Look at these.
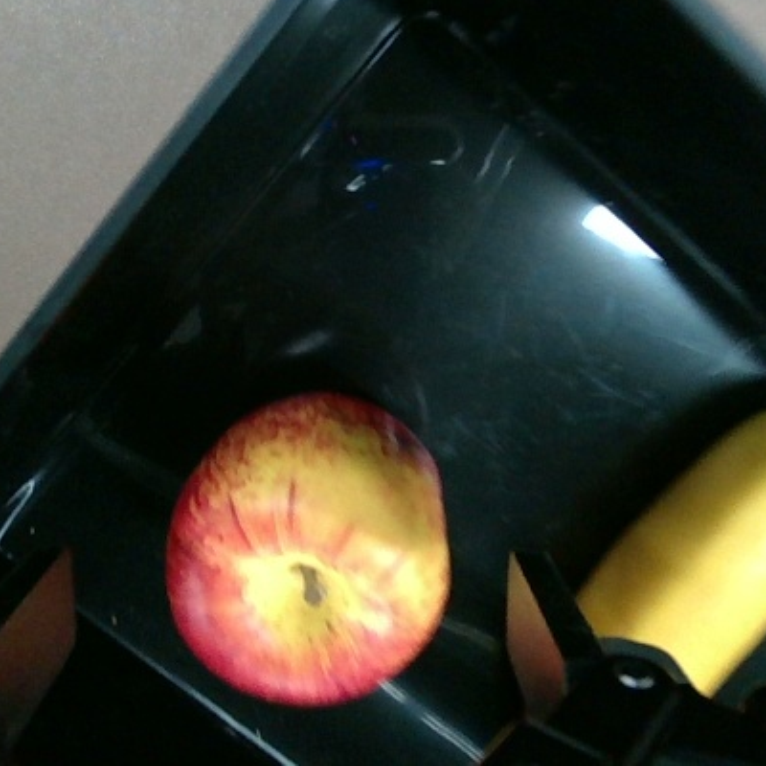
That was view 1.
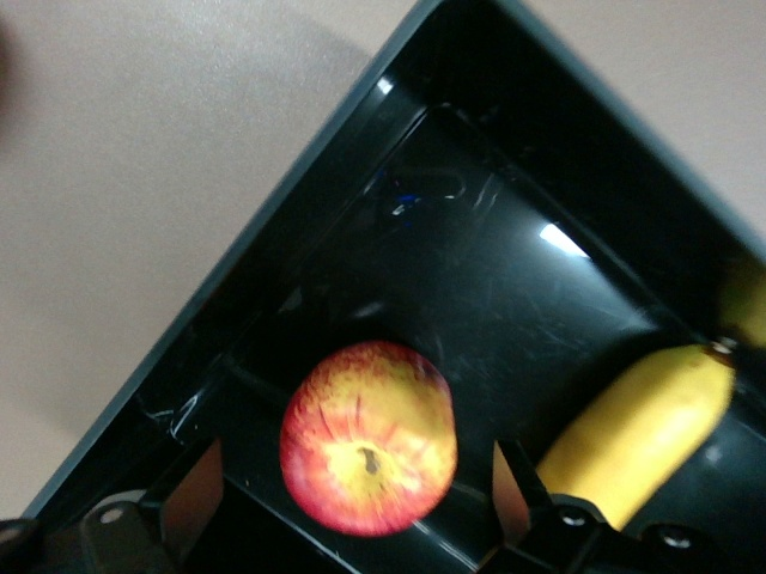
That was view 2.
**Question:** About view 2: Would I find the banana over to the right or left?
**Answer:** right

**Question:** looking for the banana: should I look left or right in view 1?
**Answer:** right

